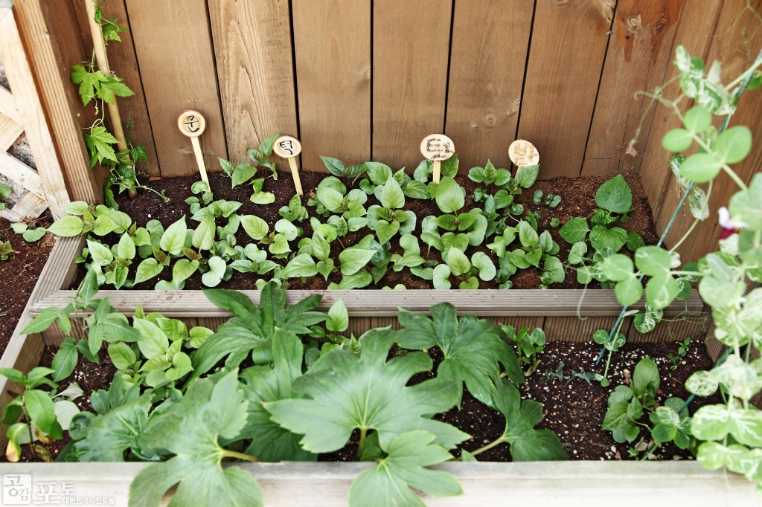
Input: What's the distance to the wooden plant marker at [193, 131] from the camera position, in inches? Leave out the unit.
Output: 54.9
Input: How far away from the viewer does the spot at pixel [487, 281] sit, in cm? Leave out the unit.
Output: 131.6
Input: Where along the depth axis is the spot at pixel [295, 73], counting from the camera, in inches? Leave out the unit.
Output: 54.4
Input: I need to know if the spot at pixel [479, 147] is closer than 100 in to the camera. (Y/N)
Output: Y
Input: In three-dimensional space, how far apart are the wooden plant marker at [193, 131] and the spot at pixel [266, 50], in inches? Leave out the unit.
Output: 7.2
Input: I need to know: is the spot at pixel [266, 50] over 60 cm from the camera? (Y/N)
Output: Y
